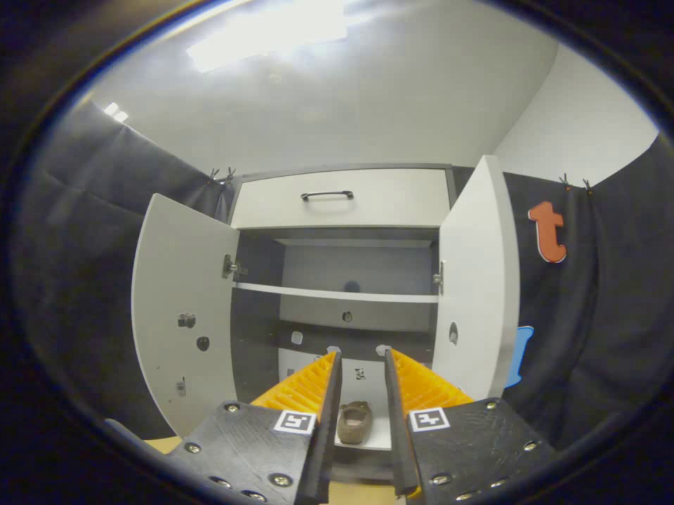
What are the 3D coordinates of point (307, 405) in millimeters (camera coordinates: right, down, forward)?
(-16, 79, 82)

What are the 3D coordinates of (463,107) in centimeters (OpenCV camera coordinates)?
(106.3, -148.0, 137.1)

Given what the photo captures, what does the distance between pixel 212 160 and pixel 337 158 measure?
1.417 m

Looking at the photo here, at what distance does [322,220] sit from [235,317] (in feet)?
1.155

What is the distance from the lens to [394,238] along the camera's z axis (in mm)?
509

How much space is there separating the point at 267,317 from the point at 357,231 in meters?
0.439

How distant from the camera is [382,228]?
44.3 cm

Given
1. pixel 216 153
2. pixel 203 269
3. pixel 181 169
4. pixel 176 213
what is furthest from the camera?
pixel 216 153

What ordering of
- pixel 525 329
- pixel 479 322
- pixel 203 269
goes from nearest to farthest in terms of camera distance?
pixel 479 322 → pixel 203 269 → pixel 525 329

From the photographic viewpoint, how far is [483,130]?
1589mm

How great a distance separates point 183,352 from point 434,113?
2337 mm

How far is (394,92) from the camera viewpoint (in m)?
1.360

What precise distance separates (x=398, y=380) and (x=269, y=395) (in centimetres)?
6.8

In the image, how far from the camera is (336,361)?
0.129m

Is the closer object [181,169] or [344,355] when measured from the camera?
[344,355]

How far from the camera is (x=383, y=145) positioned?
6.823 feet

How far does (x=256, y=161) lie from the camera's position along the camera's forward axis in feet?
7.502

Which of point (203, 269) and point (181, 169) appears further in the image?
point (181, 169)

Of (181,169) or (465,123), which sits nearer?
(181,169)

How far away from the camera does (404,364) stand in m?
0.120

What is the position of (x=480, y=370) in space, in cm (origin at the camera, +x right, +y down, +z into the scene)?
(12.6, 12.1, 14.6)

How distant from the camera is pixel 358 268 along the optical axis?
73.5cm

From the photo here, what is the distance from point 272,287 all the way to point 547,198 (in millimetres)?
1069
